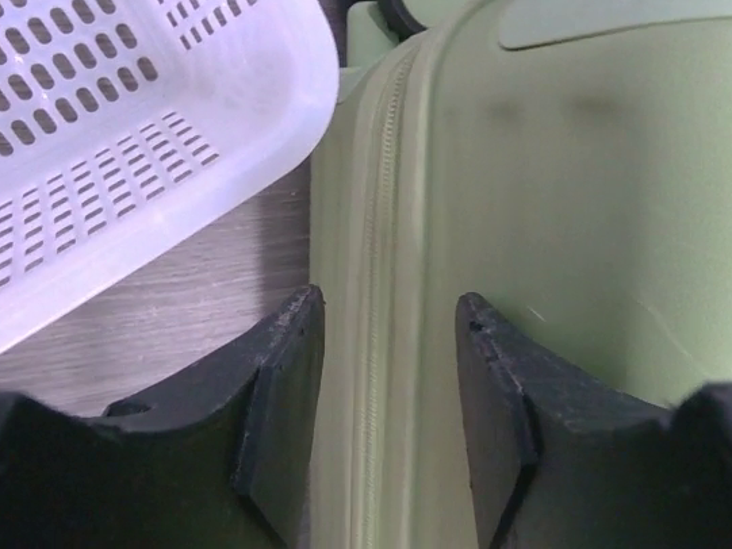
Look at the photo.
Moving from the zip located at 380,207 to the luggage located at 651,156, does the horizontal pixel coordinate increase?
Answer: yes
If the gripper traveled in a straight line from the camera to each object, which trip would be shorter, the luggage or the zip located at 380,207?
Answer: the luggage
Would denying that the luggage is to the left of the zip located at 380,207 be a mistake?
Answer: no
